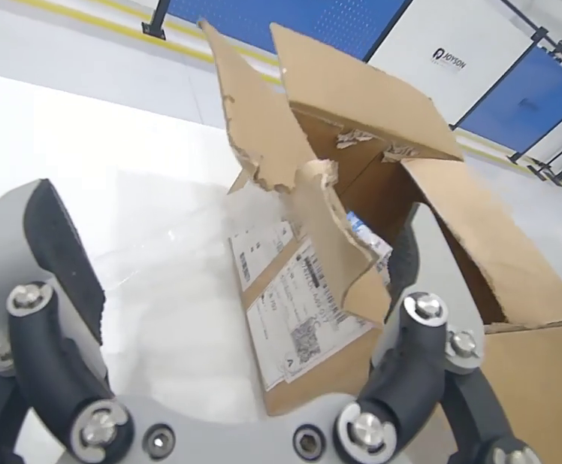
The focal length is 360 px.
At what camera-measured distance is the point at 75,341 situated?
0.259 feet

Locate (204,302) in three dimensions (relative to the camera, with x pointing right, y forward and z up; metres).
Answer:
(-0.073, 0.349, -0.068)

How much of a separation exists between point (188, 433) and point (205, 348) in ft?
0.899

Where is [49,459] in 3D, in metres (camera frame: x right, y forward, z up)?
(-0.146, 0.220, -0.145)

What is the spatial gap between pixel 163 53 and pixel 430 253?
84.75 inches

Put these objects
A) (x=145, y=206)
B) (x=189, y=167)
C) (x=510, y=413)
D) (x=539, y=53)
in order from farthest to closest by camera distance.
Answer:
(x=539, y=53), (x=189, y=167), (x=145, y=206), (x=510, y=413)

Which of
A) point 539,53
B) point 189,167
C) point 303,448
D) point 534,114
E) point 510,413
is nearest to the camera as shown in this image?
point 303,448

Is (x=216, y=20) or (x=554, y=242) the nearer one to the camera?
(x=216, y=20)

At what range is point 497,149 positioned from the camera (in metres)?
3.885

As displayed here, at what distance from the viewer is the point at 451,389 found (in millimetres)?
87

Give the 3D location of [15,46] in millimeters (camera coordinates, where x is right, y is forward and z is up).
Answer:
(-1116, 1284, 776)

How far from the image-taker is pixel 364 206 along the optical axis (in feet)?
1.752

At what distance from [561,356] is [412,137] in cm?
26.7

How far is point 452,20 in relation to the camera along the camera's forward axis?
2449 millimetres

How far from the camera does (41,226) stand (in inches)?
3.51

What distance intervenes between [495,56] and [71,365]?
11.528 ft

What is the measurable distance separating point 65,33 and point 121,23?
0.377m

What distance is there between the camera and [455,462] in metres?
0.080

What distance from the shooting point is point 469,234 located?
0.405 metres

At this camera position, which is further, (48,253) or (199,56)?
(199,56)

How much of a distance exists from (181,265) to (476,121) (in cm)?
375.8

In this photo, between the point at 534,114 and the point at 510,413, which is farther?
the point at 534,114

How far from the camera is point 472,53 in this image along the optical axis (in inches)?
107.87
